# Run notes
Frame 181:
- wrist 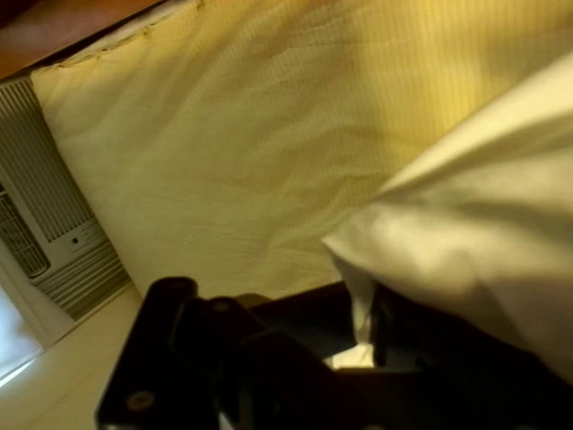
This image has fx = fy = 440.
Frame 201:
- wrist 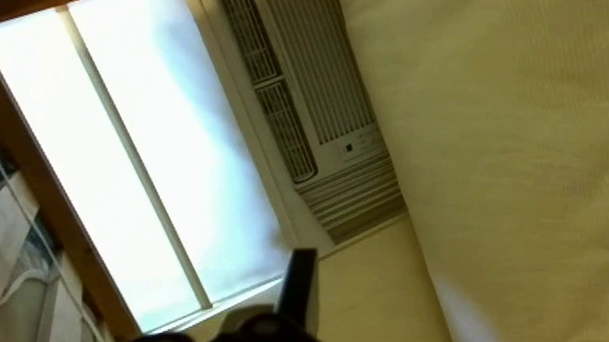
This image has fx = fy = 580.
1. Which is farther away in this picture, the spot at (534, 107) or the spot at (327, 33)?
The spot at (327, 33).
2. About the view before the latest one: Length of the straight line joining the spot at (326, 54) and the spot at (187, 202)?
43.0 centimeters.
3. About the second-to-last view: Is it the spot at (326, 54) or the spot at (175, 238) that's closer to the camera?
The spot at (326, 54).
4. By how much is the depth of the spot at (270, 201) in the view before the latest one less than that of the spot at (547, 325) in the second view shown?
19.5 centimeters.
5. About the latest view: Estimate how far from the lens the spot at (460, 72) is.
82.0 centimeters.
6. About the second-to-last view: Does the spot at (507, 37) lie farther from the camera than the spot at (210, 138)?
No.
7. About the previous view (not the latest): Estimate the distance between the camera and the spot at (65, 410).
113.4 centimeters.
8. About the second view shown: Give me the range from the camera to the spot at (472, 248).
102.2 centimeters.
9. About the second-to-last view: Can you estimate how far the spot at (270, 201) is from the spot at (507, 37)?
39.2 centimeters.
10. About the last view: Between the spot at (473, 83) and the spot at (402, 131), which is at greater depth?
The spot at (402, 131).
